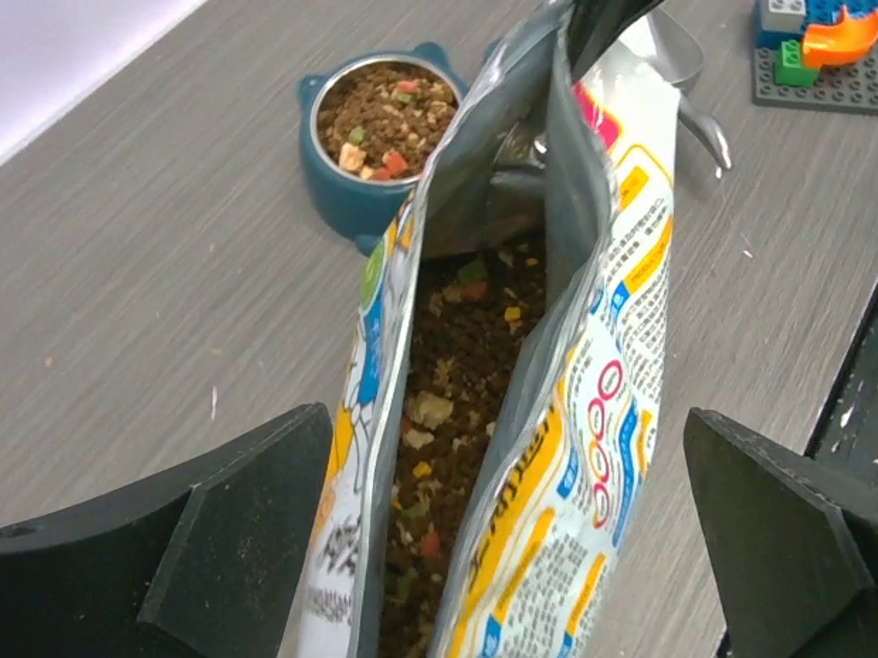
fingertips → the blue bowl seen at (339, 190) - 35.8 cm
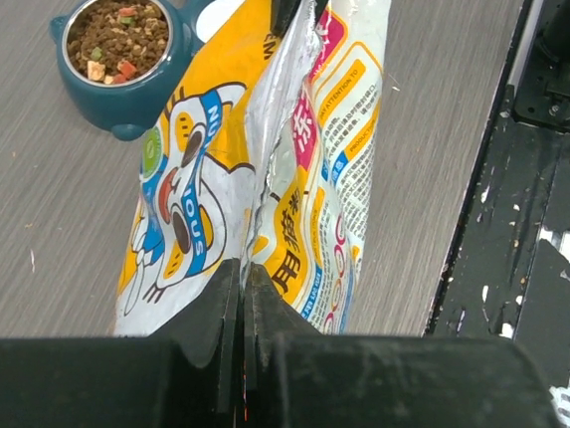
fingertips → the teal bowl seen at (123, 110) - 35.3 cm
